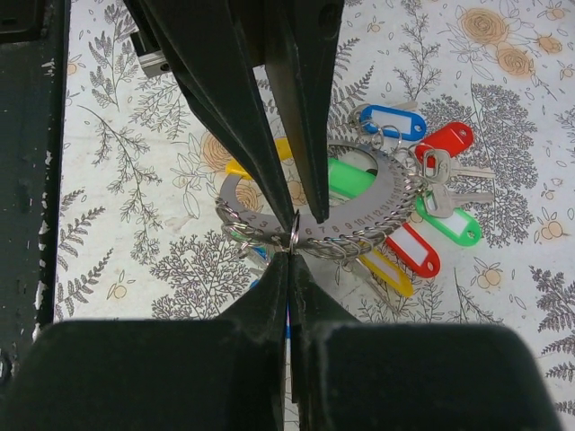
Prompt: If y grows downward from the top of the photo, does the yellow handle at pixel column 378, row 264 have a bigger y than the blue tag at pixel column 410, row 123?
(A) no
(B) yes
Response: (B) yes

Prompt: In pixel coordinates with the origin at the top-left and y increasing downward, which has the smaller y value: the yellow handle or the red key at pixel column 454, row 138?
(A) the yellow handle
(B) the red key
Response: (B) the red key

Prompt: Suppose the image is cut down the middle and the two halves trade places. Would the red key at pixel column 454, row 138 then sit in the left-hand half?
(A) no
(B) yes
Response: (B) yes

